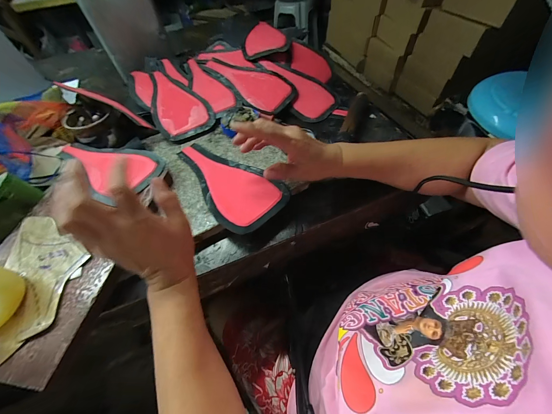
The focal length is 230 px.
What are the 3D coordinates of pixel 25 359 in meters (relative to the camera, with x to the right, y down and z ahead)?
(-0.245, 0.149, 0.227)

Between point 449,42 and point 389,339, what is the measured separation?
108.9cm

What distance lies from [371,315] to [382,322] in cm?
1.3

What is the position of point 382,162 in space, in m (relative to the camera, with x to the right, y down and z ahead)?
(0.149, -0.063, 0.326)

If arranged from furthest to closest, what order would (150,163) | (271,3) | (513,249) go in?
(271,3) → (150,163) → (513,249)

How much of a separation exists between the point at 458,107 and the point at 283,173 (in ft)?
2.05

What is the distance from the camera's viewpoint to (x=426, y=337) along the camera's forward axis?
227 mm

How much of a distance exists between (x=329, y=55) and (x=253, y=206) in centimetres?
130.4

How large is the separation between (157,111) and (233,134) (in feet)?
0.53

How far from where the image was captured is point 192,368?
0.21 metres

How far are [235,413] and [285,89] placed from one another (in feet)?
1.71

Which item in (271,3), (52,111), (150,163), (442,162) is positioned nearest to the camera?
(442,162)

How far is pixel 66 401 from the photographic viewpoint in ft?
2.48

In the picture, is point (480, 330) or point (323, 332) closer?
point (480, 330)

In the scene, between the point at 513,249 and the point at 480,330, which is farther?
the point at 513,249

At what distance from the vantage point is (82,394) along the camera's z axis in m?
0.78

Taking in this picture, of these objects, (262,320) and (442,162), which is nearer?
(442,162)

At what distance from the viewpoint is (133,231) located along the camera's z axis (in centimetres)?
21.5

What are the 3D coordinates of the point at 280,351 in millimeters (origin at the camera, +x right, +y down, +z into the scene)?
(7, 249, 401)

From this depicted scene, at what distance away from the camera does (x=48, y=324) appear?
245 mm

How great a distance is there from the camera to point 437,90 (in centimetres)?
104.7

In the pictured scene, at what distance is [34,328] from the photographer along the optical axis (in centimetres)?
24.2

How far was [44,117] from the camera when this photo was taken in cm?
43.6
